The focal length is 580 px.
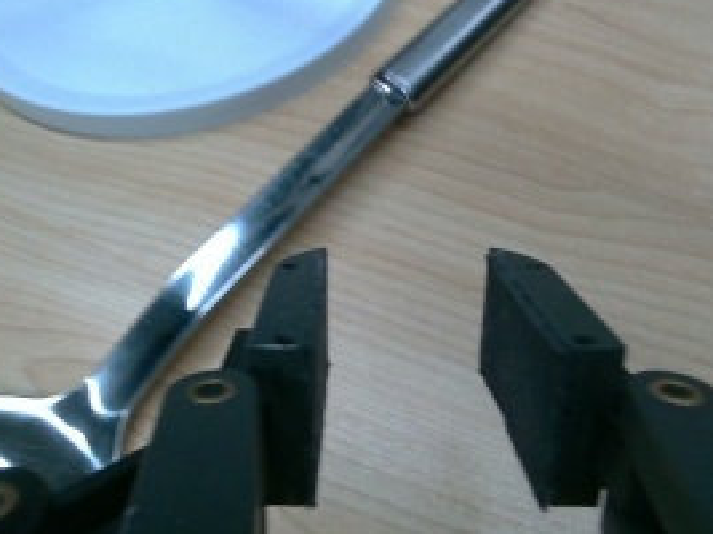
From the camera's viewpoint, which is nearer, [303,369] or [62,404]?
[303,369]

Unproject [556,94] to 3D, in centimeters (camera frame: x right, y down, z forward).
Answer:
(7.6, -6.5, 21.8)

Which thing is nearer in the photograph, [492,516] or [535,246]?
[492,516]

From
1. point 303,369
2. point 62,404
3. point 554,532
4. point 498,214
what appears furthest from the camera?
point 498,214

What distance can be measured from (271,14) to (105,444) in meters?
0.177

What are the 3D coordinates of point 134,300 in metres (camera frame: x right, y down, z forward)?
(-0.072, 0.011, 0.187)

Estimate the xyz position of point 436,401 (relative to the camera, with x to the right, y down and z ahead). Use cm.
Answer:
(2.2, 3.8, 16.3)

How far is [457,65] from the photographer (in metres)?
0.218

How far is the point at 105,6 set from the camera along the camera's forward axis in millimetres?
254

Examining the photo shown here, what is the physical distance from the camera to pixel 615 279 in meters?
0.178

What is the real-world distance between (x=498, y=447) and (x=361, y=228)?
81 mm

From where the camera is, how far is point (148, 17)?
0.811ft

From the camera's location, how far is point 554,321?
0.252ft

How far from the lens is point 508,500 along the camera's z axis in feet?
0.486

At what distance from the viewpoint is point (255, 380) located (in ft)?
0.243

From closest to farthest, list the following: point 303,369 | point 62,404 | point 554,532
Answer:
point 303,369
point 554,532
point 62,404

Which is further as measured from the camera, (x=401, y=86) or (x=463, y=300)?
(x=401, y=86)

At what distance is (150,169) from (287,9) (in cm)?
8.9

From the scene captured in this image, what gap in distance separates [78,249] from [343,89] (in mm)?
115

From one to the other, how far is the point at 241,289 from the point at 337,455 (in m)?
0.061

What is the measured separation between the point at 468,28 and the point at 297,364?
7.28 inches

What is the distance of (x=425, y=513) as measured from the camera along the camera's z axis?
0.148m

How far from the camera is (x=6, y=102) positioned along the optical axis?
235 millimetres
